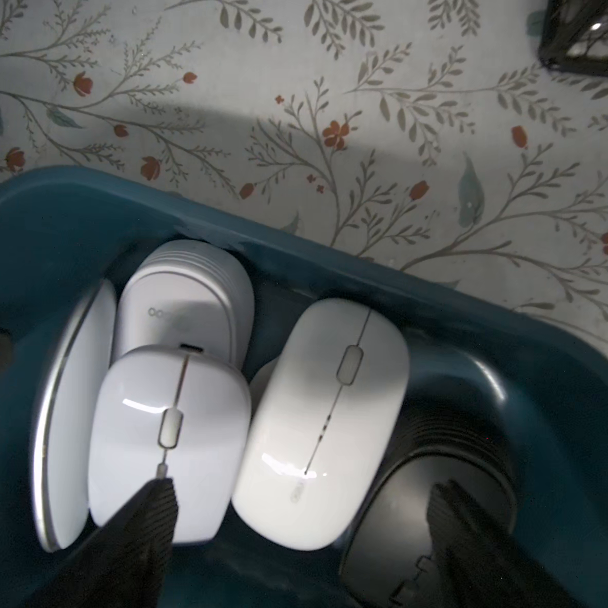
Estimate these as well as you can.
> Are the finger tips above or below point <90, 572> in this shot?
The finger tips appear above point <90, 572> in the shot.
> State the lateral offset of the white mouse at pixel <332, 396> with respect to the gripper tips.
0.9 cm right, roughly.
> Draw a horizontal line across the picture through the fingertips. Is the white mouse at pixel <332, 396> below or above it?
In the picture, the white mouse at pixel <332, 396> is above the fingertips.
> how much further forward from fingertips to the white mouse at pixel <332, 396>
Something like 4.0 cm.
